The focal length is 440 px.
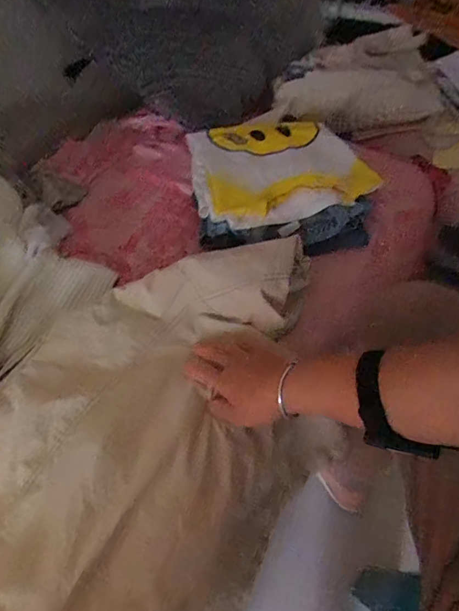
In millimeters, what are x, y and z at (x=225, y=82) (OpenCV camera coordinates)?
(-7, -422, 825)

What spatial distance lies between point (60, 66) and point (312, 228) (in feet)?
2.142

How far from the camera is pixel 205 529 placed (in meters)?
0.460

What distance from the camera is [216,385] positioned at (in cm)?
51.2

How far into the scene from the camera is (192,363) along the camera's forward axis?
56.0 centimetres

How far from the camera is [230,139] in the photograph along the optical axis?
0.721 meters

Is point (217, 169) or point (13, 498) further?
point (217, 169)

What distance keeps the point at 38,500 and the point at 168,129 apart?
74.2 centimetres

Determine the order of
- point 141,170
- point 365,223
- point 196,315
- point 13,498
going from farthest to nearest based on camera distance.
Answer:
point 141,170 → point 365,223 → point 196,315 → point 13,498

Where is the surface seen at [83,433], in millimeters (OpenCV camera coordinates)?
(-158, 139, 477)

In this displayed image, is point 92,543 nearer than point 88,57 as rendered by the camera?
Yes

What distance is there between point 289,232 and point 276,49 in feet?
0.970

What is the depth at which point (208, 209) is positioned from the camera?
64.0 cm

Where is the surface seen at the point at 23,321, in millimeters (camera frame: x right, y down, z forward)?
(-257, 20, 548)

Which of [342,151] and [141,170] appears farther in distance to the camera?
[141,170]

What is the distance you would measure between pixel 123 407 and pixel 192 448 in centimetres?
9.2

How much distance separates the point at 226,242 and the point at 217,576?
0.420 m

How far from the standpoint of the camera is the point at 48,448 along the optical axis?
1.553 feet

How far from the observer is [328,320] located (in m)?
0.635

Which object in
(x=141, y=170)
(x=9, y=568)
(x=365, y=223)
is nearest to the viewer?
(x=9, y=568)

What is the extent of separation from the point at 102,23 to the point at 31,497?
795 mm

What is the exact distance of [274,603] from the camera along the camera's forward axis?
28.98 inches

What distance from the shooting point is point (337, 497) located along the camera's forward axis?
30.26 inches
